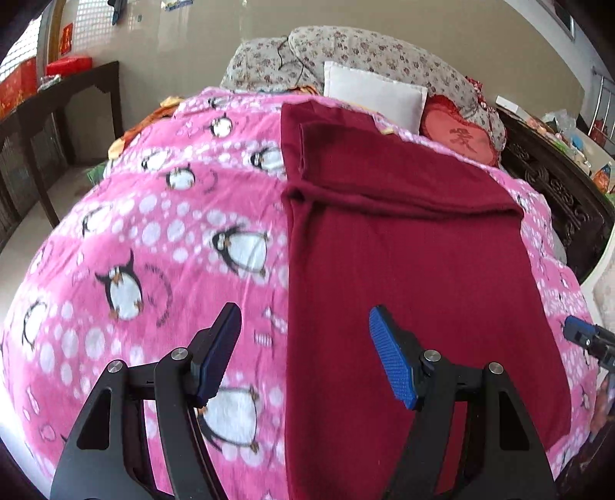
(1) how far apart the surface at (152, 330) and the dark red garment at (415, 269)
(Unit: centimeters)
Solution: 23.3 centimeters.
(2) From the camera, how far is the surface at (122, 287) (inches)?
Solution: 5.7 inches.
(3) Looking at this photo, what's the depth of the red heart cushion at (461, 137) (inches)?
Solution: 27.8 inches.
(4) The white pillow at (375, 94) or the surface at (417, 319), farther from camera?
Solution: The white pillow at (375, 94).
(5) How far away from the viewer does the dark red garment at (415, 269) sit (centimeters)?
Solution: 21.2 centimeters.
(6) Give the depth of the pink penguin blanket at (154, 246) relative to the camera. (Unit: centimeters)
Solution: 17.5 centimeters.
